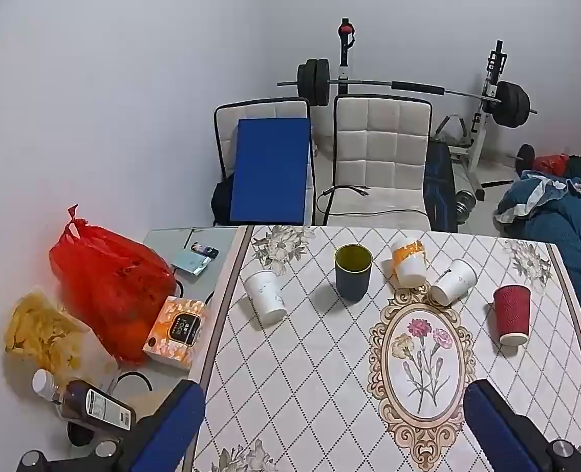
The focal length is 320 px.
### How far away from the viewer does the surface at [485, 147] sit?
219.7 cm

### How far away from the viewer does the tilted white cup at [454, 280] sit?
56.4 cm

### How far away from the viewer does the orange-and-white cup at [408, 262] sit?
60.4 cm

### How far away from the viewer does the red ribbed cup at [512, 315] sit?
48.3 cm

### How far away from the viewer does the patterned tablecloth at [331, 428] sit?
45.1 cm

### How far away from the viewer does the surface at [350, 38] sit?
167.3 cm

